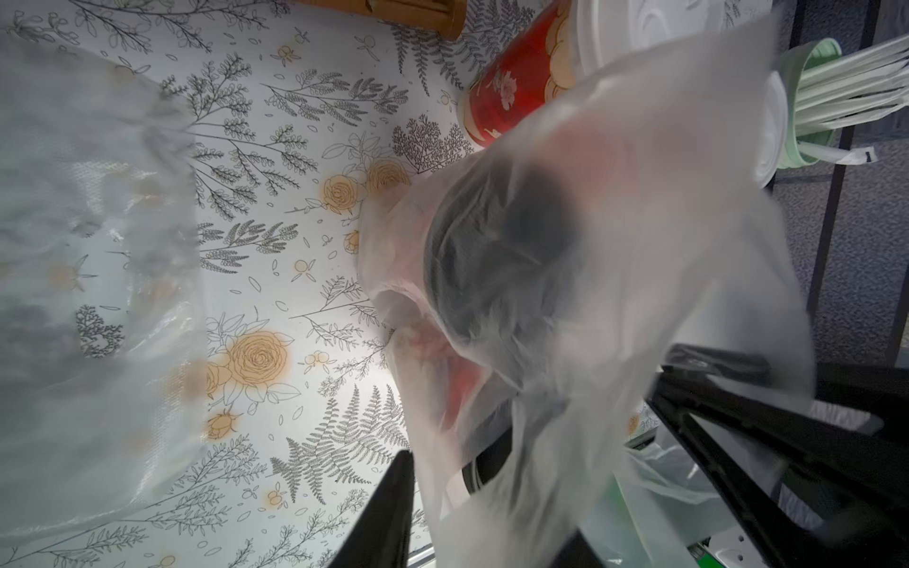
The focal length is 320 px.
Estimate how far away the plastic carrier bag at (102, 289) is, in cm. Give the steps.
Real span ≈ 29.3 cm
Edges: (102, 60), (102, 522)
Span in the image = 522 − 60 = 462 px
Distance from the camera = focal length × real span / span in the image = 320 × 29.3 / 462 = 20.3 cm
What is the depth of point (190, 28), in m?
0.209
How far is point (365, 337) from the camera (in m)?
0.296
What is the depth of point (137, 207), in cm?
21.1
